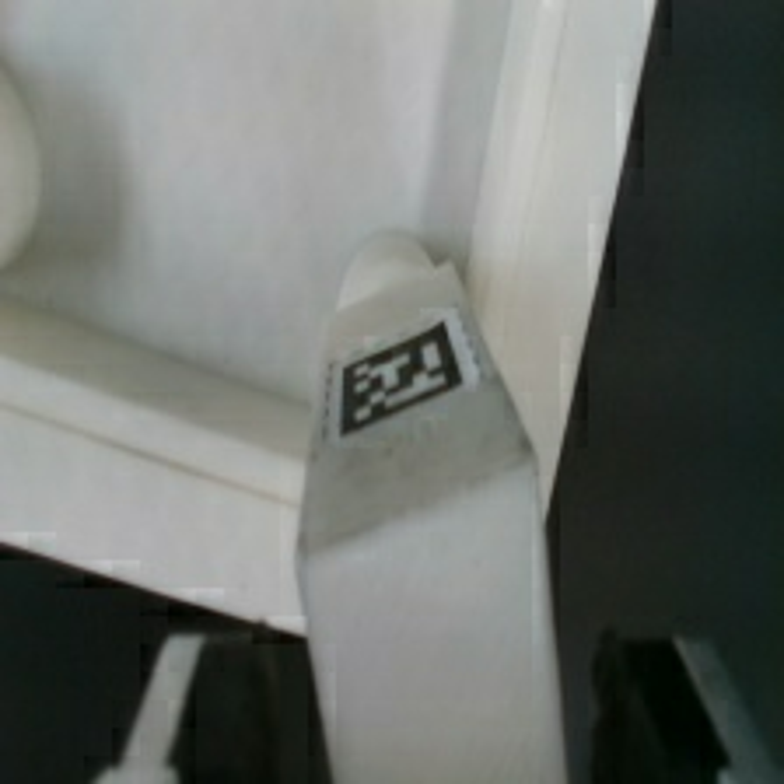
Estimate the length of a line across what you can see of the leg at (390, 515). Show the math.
True size ≈ 3.1 cm
Endpoints: (300, 524), (540, 502)
Size in the image = √((540 − 300)² + (524 − 502)²) = 241 px
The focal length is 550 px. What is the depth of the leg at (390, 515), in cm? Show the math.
Distance = focal length × true size ÷ size in the image = 550 × 3.1 ÷ 241 = 7.1 cm
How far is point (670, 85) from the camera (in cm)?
16.0
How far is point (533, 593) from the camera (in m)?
0.070
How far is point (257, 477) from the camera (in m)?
0.140
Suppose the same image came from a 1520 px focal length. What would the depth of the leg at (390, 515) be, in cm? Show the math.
Distance = focal length × true size ÷ size in the image = 1520 × 3.1 ÷ 241 = 19.6 cm
